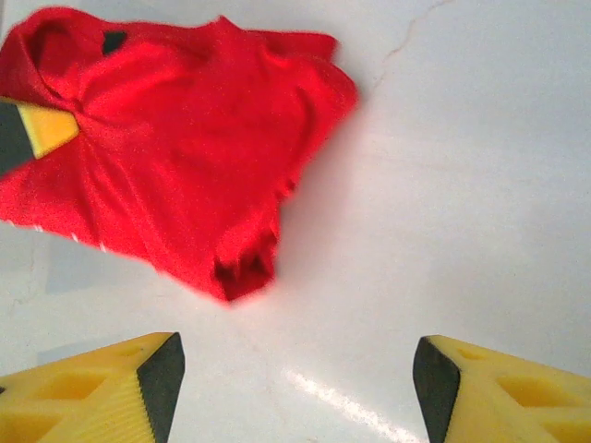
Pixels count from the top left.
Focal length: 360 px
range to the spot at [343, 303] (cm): 20.5
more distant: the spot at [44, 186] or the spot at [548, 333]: spot at [44, 186]
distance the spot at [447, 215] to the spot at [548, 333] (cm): 6.4
